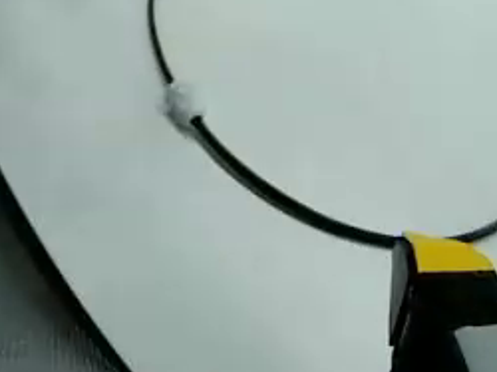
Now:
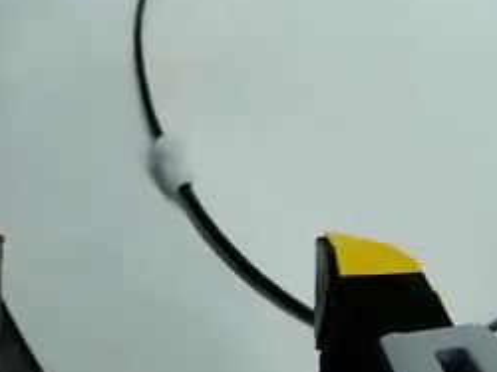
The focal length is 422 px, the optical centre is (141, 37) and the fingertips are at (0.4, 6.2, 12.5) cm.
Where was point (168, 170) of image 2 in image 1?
[181, 107]
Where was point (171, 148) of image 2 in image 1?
[183, 89]
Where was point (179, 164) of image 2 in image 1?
[191, 101]
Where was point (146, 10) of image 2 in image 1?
out of view
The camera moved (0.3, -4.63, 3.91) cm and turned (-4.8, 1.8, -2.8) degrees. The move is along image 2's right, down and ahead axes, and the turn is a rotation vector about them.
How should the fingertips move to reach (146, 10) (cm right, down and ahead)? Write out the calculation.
Same point in image 1: out of view, so can't triangulate
Estimated depth ≈ 35.9 cm
Right of the camera = (x - centre x) × depth / focal length = (146 - 141) × 35.9 / 422 = 0.4 cm
Down from the camera = (y - centre y) × depth / focal length = (10 - 37) × 35.9 / 422 = -2.3 cm
Offset = (right, down, depth) - fingertips = (0.4, -2.3, 35.9) - (0.4, 6.2, 12.5) = (0.0, -8.5, 23.4) cm
Between the fingers? no
